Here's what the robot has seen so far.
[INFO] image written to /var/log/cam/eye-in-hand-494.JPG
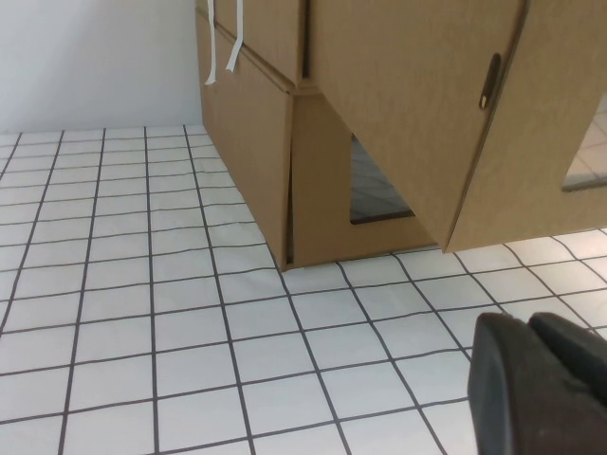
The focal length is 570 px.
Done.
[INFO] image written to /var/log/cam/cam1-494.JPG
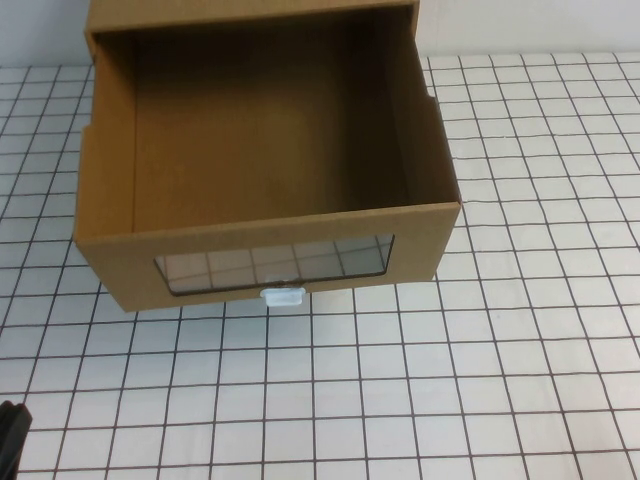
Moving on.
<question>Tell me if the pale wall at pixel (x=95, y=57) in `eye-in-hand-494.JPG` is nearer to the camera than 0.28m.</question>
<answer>nope</answer>
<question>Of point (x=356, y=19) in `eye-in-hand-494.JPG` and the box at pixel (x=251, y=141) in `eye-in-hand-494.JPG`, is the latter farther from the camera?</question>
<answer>yep</answer>
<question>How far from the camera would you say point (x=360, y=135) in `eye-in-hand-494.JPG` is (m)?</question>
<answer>approx. 0.318m</answer>
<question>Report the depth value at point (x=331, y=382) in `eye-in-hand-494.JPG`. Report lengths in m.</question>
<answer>approx. 0.344m</answer>
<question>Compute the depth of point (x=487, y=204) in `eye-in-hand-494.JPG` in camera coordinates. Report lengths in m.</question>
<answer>approx. 0.238m</answer>
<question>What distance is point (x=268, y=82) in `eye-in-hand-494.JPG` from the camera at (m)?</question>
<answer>approx. 0.418m</answer>
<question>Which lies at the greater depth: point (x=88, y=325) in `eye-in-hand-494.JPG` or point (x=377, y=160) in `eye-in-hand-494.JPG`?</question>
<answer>point (x=88, y=325) in `eye-in-hand-494.JPG`</answer>
